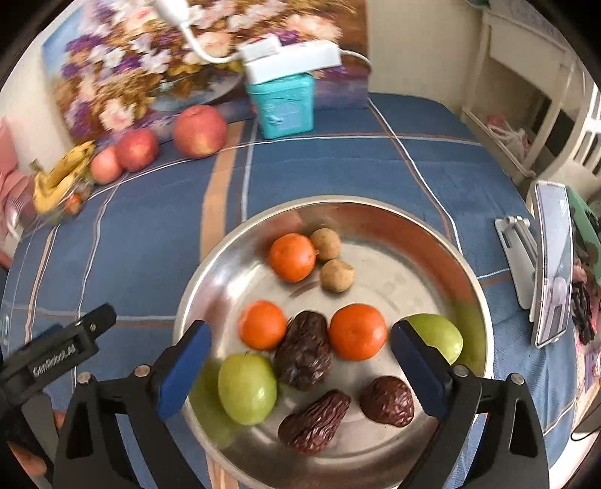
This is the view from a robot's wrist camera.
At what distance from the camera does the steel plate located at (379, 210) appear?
The steel plate located at (379, 210) sits about 177 mm away.
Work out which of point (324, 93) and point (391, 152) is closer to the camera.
Closer: point (391, 152)
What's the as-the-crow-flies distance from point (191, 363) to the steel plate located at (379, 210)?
168 mm or so.
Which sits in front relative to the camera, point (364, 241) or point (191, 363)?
Going with point (191, 363).
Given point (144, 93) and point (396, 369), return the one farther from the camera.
Probably point (144, 93).
